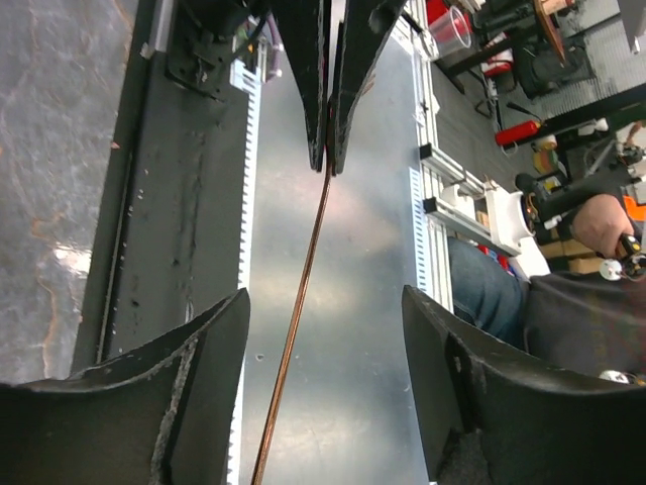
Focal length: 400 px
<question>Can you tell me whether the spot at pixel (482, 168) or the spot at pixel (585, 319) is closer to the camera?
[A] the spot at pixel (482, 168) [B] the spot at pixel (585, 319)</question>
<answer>[B] the spot at pixel (585, 319)</answer>
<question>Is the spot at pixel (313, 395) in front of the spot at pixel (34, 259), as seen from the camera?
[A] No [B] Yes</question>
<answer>[A] No</answer>
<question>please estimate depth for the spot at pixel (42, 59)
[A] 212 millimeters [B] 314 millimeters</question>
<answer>[B] 314 millimeters</answer>
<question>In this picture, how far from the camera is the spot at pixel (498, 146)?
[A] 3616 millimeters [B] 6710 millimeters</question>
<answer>[A] 3616 millimeters</answer>
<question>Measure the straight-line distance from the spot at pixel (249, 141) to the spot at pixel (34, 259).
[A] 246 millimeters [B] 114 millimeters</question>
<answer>[A] 246 millimeters</answer>
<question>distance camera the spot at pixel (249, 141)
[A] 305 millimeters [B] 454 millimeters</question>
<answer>[B] 454 millimeters</answer>
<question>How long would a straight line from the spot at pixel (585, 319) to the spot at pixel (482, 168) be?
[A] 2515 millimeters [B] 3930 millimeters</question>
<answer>[A] 2515 millimeters</answer>
